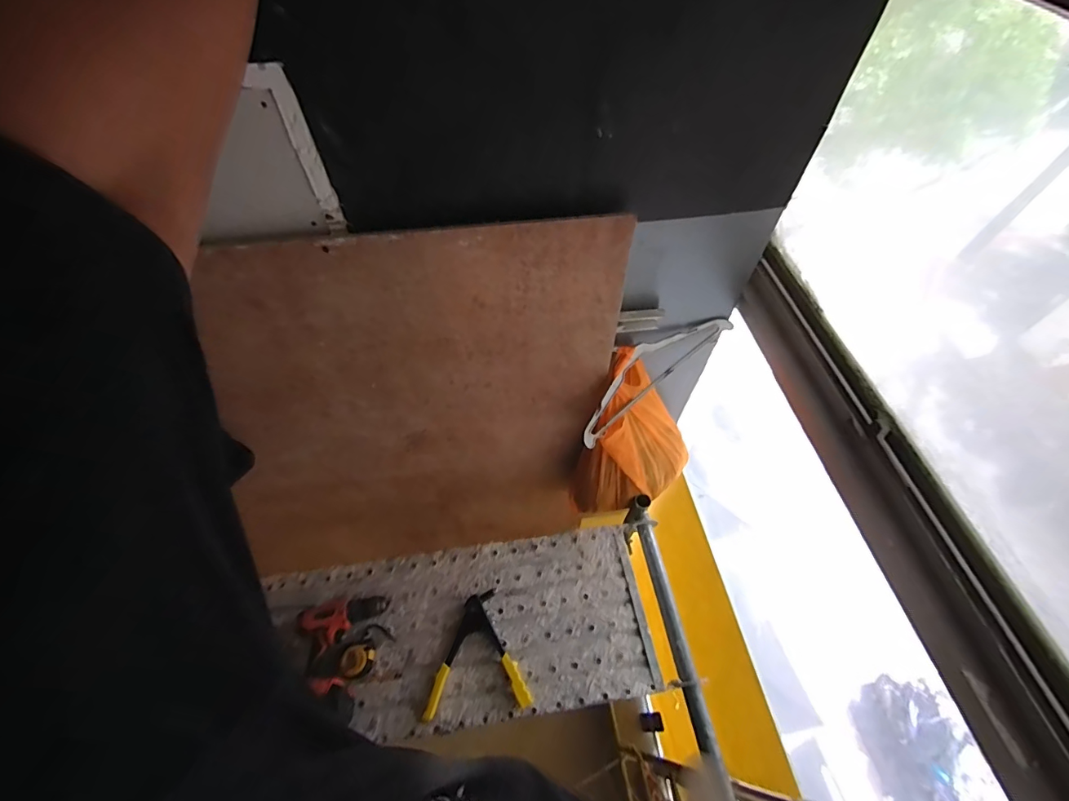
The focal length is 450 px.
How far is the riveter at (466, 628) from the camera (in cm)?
100.2
